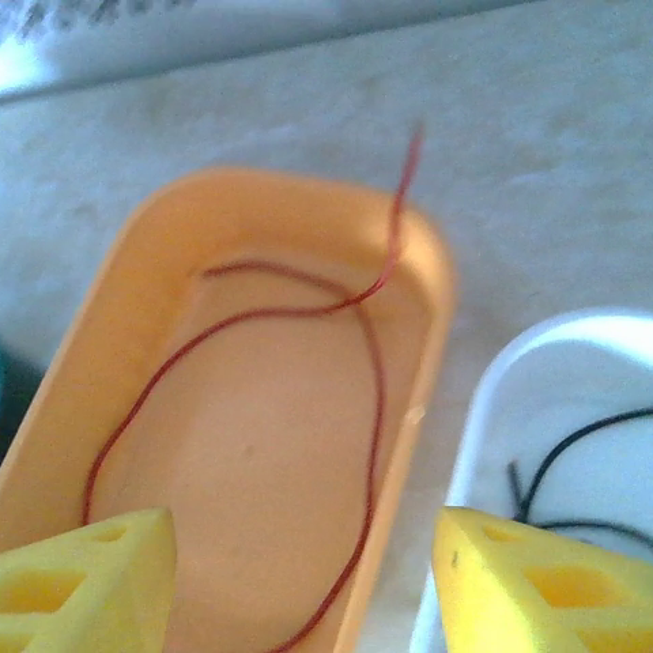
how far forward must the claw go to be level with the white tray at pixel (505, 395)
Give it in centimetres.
10.4 cm.
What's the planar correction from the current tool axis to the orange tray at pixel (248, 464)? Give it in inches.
Left 1.0 in, down 4.1 in.
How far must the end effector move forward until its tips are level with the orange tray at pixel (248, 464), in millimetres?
145 mm.
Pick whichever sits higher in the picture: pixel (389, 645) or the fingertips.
The fingertips.
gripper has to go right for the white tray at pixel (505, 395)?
Yes.
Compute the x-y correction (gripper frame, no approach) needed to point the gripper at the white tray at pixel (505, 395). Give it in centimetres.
Right 7.8 cm, down 3.8 cm.
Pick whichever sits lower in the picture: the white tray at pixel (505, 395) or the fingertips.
The fingertips.
